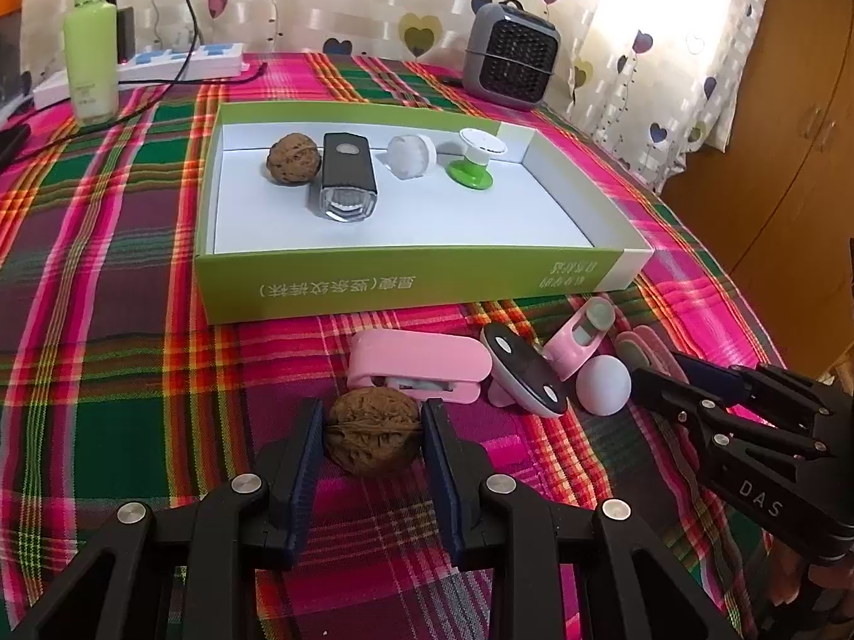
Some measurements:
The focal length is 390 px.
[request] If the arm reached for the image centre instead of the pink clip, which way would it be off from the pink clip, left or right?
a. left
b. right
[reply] a
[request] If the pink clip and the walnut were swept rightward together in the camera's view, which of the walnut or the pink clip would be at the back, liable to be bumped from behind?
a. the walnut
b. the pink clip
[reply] a
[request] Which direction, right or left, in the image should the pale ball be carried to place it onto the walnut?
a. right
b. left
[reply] b
